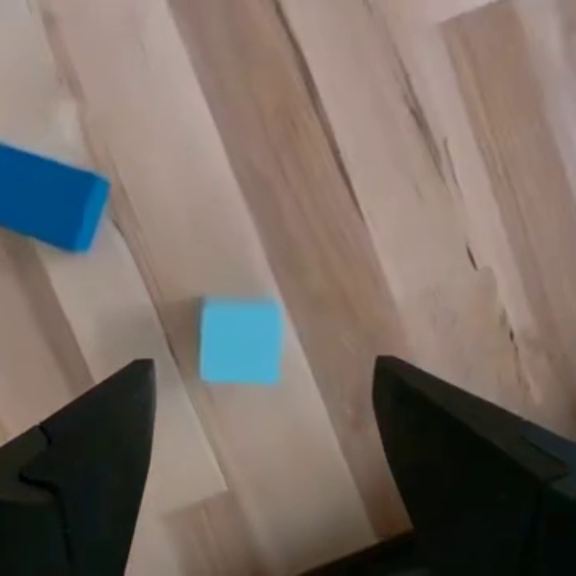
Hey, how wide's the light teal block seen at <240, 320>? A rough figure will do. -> Somewhere near 0.03 m.
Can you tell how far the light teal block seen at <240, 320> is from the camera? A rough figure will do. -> Its depth is about 0.19 m.
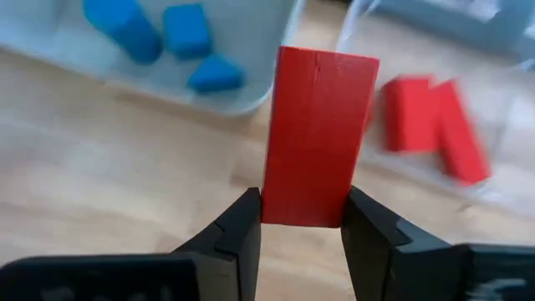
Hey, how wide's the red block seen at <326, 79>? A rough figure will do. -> Somewhere near 0.03 m.
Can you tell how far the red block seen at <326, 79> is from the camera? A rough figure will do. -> Its depth is about 0.08 m.
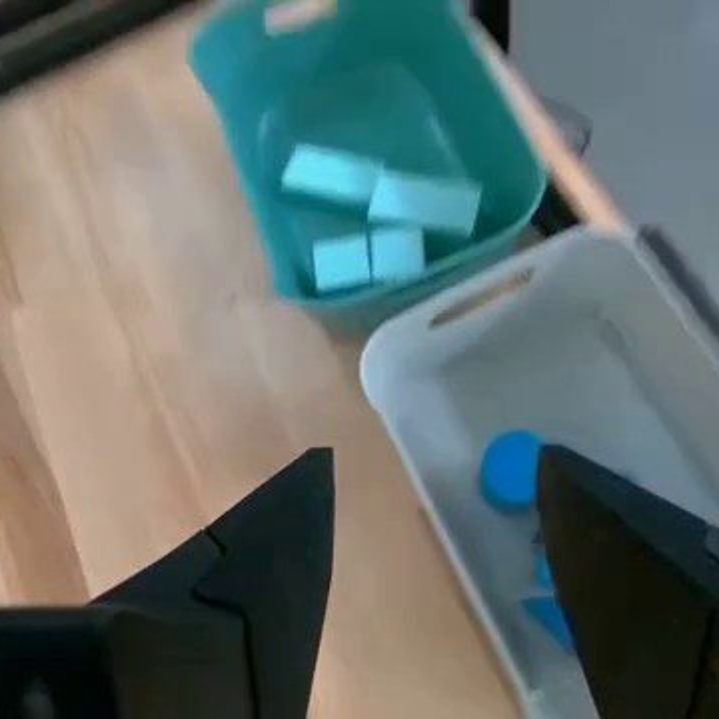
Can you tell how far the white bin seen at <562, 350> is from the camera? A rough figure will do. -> Its depth is about 0.37 m.
